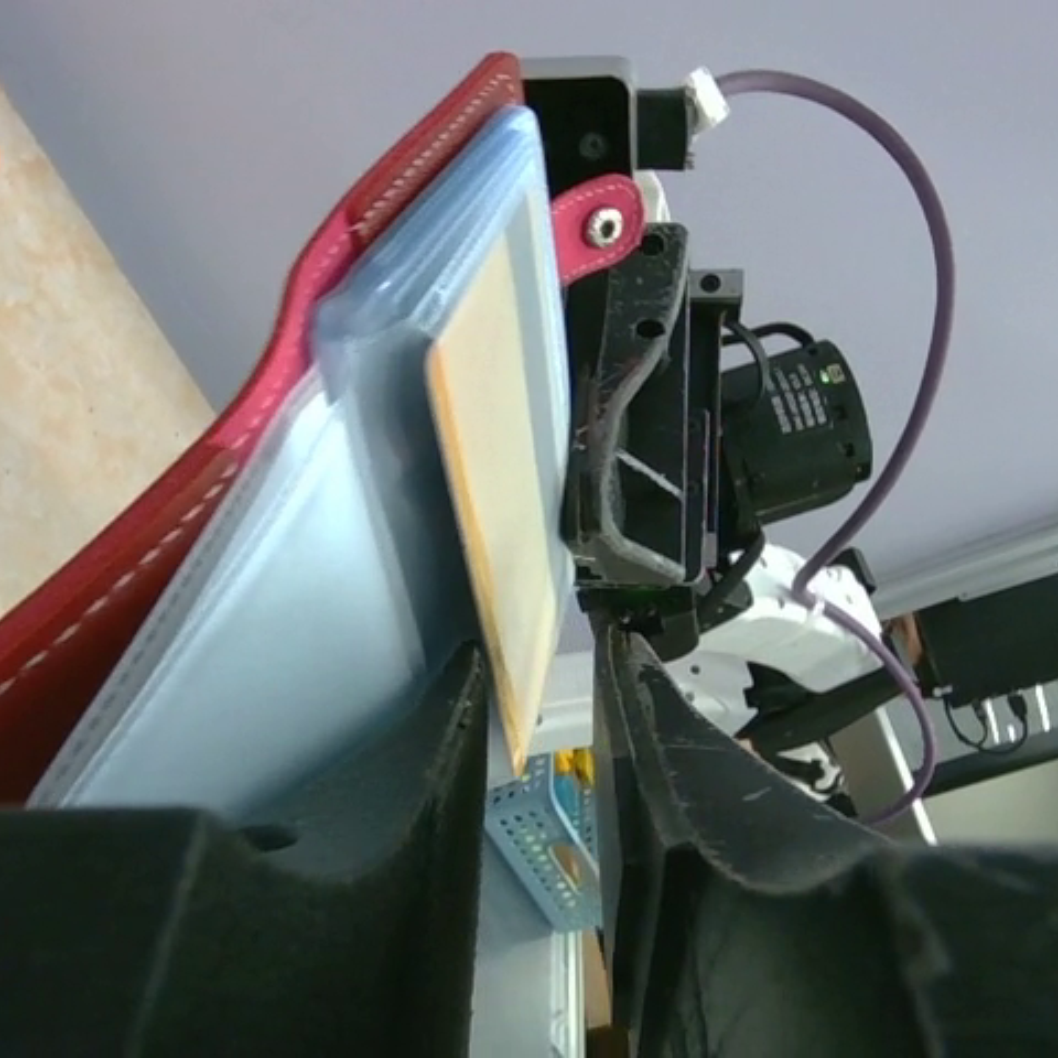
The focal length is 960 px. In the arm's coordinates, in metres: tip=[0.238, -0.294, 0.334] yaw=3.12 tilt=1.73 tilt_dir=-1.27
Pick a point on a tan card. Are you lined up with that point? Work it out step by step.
Tan card: pixel (497, 508)
Where the gripper would land if it went straight down: left of the picture
Error right in the picture ≈ -0.024 m (measured in the arm's xy plane; from this camera angle, the point appears right of the landing spot)
Error up in the picture ≈ 0.006 m
Picture right, in the arm's axes = (cos(yaw), sin(yaw)) = (cos(3.12), sin(3.12)) = (-1.000, 0.022)
Picture up, in the arm's axes = (-sin(yaw), cos(yaw)) = (-0.022, -1.000)
Move = error right × picture right + error up × picture up = -0.024 × (-1.000, 0.022) + 0.006 × (-0.022, -1.000) = (0.024, -0.007) m
Target = tip + move = (0.238, -0.294) + (0.024, -0.007) = (0.262, -0.301) m
Distance to move = √(0.024² + (-0.007)²) = 0.025 m
Lined up (within 0.02 m)? 0.025 ≥ 0.02, so no
